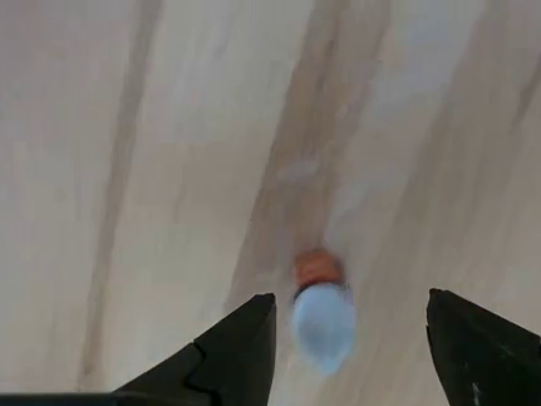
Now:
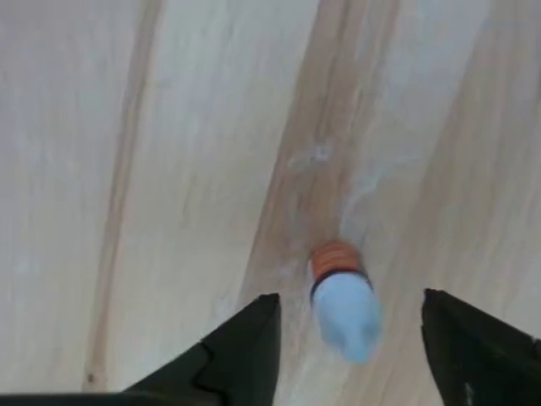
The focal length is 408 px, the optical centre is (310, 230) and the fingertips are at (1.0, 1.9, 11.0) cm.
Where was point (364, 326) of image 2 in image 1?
[340, 335]
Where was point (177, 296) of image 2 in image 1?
[169, 297]
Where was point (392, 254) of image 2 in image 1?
[371, 265]
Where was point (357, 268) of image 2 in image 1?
[337, 278]
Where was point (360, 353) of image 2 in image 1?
[335, 360]
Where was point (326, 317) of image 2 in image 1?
[305, 325]
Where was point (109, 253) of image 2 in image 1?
[105, 254]
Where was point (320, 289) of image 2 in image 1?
[300, 298]
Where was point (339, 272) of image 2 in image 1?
[319, 282]
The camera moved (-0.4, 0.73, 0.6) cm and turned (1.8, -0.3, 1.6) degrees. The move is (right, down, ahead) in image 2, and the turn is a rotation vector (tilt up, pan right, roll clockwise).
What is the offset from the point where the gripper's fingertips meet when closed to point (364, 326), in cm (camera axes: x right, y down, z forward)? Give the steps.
In image 1: (340, 335)
Lens distortion: small
With the camera's turn undone = (340, 335) rotated by (-1.8, 0.3, -1.6) degrees = (346, 348)
Parallax in y = 348 - 326 = 22 px
Pixels from centre = 348 - 230 = 118 px
Depth = (focal length * move down - pixels from centre * move ahead) / parallax = (408 * 0.73 - 118 * 0.6) / 22 = (297.84 - 70.8) / 22 = 227.04 / 22 = 10.3 cm
Right of the camera = (x - centre x) * depth / focal length = (364 - 310) * 10.3 / 408 = 1.4 cm
Down from the camera = (y - centre y) * depth / focal length = (326 - 230) * 10.3 / 408 = 2.4 cm
Offset = (right, down, depth) - fingertips = (1.4, 2.4, 10.3) - (1.0, 1.9, 11.0) = (0.4, 0.5, -0.7) cm
Between the fingers? yes
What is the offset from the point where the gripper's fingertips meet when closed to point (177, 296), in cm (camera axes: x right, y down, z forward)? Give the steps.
In image 1: (169, 297)
Lens distortion: small
With the camera's turn undone = (169, 297) rotated by (-1.8, 0.3, -1.6) degrees = (173, 314)
Parallax in y = 314 - 296 = 18 px
Pixels from centre = 314 - 230 = 84 px
Depth = (focal length * move down - pixels from centre * move ahead) / parallax = (408 * 0.73 - 84 * 0.6) / 18 = (297.84 - 50.4) / 18 = 247.44 / 18 = 13.7 cm
Right of the camera = (x - centre x) * depth / focal length = (177 - 310) * 13.7 / 408 = -4.5 cm
Down from the camera = (y - centre y) * depth / focal length = (296 - 230) * 13.7 / 408 = 2.2 cm
Offset = (right, down, depth) - fingertips = (-4.5, 2.2, 13.7) - (1.0, 1.9, 11.0) = (-5.5, 0.3, 2.7) cm
Between the fingers? no
